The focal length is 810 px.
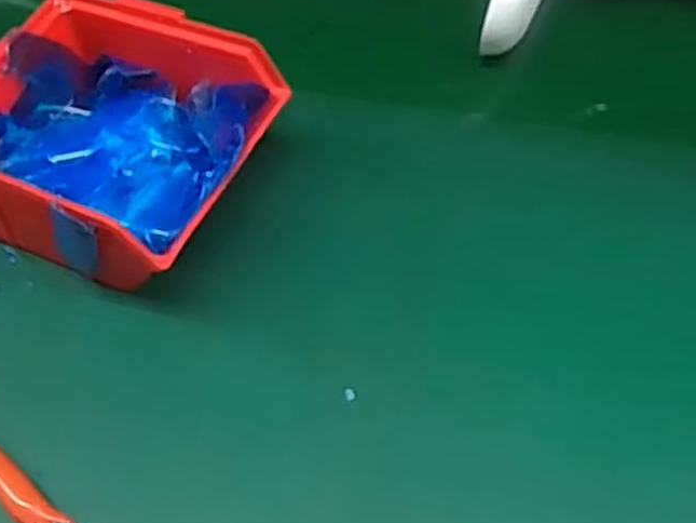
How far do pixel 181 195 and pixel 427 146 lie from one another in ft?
0.42

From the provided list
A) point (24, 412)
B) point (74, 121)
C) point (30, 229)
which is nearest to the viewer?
point (24, 412)

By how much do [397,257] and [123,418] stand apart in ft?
0.48

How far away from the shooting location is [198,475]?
1.072 ft

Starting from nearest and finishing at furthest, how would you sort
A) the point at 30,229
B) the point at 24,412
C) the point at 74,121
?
the point at 24,412, the point at 30,229, the point at 74,121

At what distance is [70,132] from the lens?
1.298ft

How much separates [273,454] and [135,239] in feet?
0.35

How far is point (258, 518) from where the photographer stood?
318 mm

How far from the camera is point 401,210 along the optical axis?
1.300 ft

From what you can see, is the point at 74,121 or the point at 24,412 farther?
the point at 74,121

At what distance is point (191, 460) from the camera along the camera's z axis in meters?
0.33

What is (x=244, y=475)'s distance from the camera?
0.33 m

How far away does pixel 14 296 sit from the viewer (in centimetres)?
36.8

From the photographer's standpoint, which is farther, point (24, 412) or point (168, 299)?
point (168, 299)

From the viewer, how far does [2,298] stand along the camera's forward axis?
1.201 feet

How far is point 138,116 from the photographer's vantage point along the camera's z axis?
15.48 inches

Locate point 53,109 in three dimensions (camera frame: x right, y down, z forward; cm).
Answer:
(-15.2, -7.9, 40.3)

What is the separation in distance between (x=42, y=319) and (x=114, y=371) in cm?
4.4

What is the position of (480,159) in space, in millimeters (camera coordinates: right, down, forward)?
(65, -51, 429)

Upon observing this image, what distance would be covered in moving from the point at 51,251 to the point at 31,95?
8.9 centimetres

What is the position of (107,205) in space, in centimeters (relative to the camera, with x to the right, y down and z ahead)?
(-11.6, -2.7, 38.0)

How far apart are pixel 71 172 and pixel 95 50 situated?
76 mm

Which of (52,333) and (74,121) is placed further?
(74,121)
